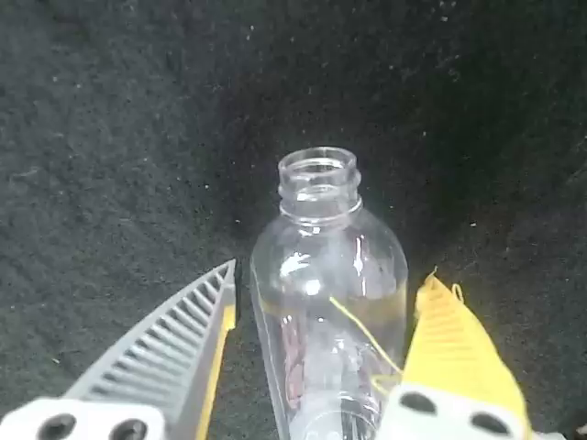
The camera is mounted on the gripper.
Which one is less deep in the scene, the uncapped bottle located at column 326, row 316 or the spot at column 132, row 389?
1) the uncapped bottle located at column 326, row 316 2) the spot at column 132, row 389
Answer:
2) the spot at column 132, row 389
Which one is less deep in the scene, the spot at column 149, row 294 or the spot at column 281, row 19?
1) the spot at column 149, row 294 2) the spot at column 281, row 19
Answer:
2) the spot at column 281, row 19
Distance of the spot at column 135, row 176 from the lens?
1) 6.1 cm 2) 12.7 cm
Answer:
2) 12.7 cm
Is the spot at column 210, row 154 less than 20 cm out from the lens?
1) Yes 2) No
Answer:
1) Yes
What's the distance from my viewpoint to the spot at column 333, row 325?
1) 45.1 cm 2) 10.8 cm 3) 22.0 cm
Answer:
2) 10.8 cm
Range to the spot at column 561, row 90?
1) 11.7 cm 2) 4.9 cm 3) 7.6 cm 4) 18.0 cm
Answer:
1) 11.7 cm
